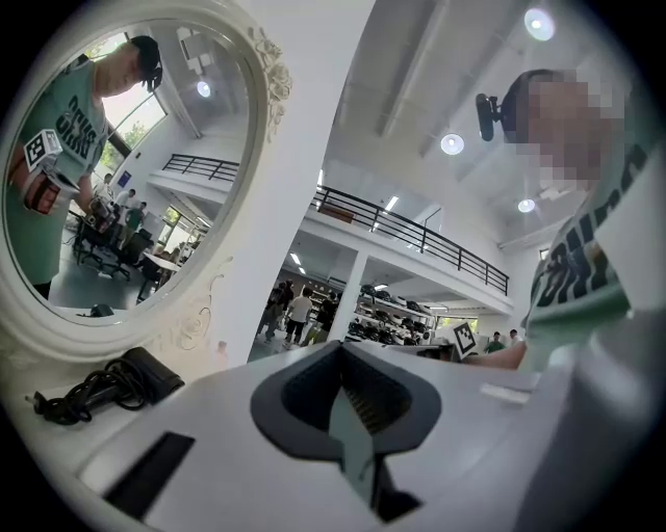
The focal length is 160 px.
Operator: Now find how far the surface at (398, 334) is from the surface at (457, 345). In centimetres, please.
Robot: I'd say 337.1 cm.
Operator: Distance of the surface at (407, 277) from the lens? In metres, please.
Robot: Looks like 3.596 m.
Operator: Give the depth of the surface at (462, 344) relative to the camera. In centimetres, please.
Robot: Approximately 22.6 cm.
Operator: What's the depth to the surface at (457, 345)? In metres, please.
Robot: About 0.223 m from the camera.
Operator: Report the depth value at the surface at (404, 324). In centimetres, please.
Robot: About 313.5 cm.
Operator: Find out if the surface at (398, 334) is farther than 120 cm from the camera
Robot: Yes
